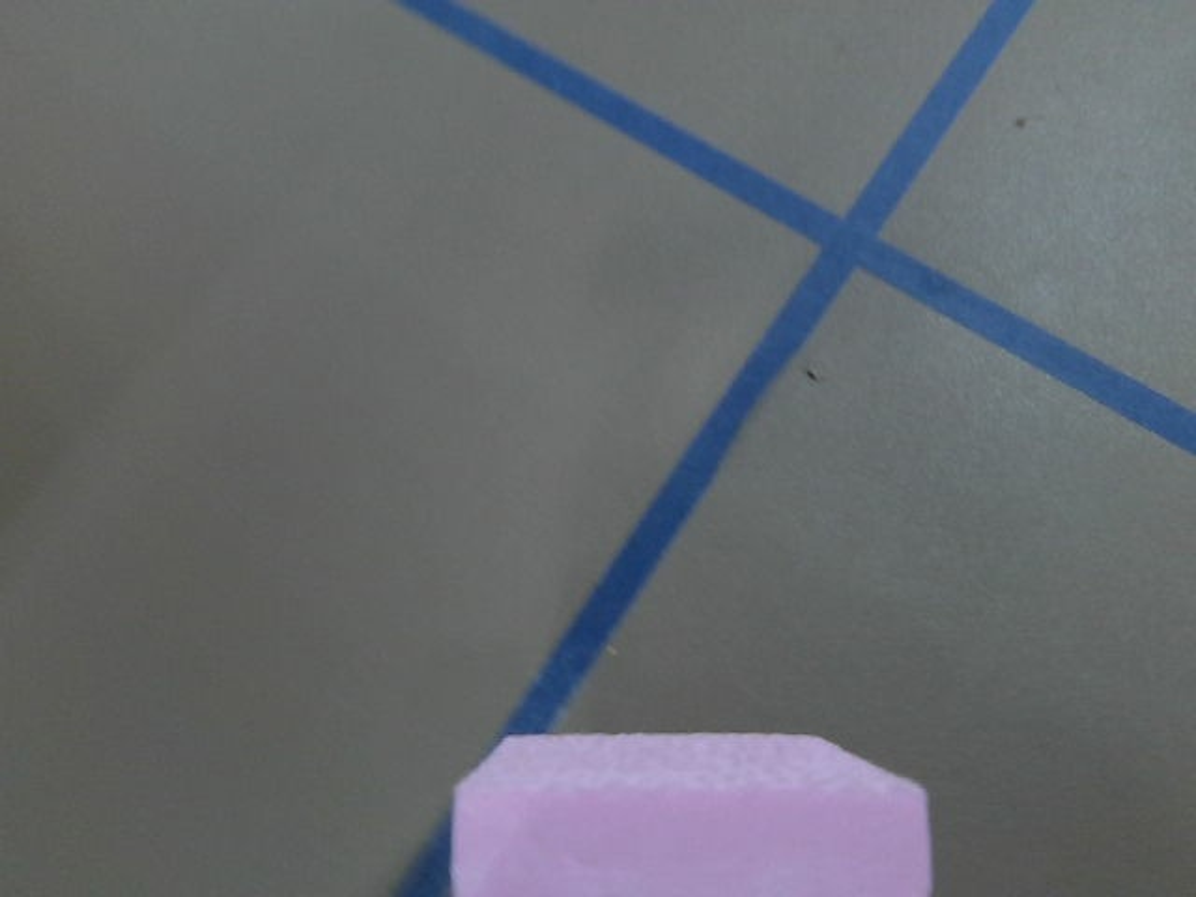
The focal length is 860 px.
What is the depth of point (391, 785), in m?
0.21
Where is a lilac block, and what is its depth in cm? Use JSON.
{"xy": [563, 813], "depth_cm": 10.6}
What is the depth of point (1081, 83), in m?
0.24
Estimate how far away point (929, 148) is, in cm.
24.1
